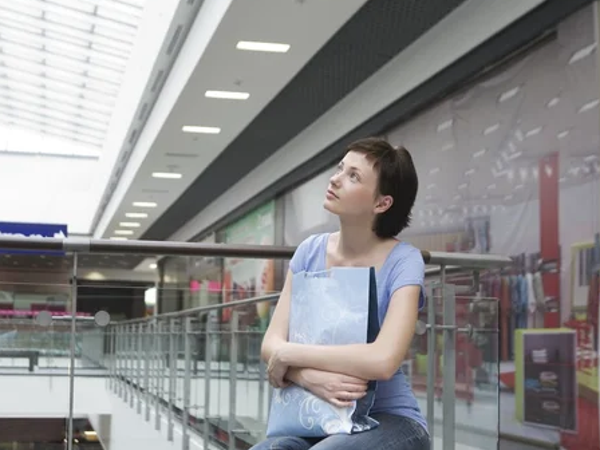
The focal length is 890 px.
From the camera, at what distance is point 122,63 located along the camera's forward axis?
59.4 feet

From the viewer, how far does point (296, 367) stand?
221 centimetres

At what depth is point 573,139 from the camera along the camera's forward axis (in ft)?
23.7

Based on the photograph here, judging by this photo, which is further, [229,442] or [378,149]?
[229,442]

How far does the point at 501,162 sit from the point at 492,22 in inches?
50.9

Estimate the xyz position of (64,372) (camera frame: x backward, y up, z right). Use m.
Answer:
(-3.58, -0.60, -0.95)

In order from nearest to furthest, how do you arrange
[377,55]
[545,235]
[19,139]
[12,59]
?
[545,235] → [377,55] → [12,59] → [19,139]

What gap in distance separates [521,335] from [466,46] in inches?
113

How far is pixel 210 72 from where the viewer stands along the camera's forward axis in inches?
421

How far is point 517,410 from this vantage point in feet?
25.3

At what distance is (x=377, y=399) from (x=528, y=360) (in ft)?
18.5

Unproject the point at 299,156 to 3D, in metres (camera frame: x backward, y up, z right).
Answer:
(-14.70, 1.13, -0.01)

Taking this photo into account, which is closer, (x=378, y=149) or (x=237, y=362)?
(x=378, y=149)

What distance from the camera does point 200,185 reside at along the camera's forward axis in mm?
19378

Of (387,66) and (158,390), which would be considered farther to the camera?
(387,66)

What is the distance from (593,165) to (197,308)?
147 inches

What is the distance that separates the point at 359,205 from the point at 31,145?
122ft

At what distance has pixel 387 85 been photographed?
10801mm

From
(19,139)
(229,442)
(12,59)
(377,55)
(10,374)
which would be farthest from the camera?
(19,139)

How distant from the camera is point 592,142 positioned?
22.8 feet

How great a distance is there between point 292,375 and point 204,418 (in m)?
2.65

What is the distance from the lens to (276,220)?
1749 centimetres

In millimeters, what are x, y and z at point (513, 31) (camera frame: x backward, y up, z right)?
(-8070, 1732, 1911)
